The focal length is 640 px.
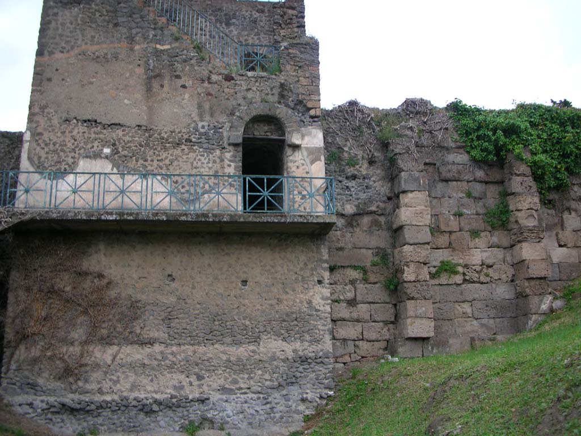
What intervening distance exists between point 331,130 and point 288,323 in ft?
14.2

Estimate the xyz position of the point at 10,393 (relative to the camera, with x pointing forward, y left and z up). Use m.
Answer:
(10.14, 4.45, -2.79)

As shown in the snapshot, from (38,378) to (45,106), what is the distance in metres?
4.76

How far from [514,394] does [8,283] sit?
821 cm

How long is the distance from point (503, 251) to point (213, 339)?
243 inches

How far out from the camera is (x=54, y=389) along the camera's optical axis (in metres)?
10.3

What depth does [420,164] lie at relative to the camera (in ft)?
42.5

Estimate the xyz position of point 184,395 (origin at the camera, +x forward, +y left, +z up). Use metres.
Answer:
(10.52, 1.75, -2.92)

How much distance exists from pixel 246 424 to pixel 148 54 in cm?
691

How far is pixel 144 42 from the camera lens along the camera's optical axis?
39.5ft

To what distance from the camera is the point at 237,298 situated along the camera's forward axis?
1114 centimetres

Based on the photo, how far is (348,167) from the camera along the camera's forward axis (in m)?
13.1

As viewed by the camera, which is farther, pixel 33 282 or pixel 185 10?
pixel 185 10

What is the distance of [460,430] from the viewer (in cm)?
758

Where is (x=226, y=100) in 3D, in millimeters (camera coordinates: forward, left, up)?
(11969, 1208, 2209)

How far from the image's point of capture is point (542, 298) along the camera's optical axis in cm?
1239

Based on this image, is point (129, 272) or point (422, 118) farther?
point (422, 118)

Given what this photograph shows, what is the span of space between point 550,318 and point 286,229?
17.7 feet

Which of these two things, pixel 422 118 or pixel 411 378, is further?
pixel 422 118

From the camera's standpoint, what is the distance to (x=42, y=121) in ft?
37.4

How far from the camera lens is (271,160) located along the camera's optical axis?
13.9 m
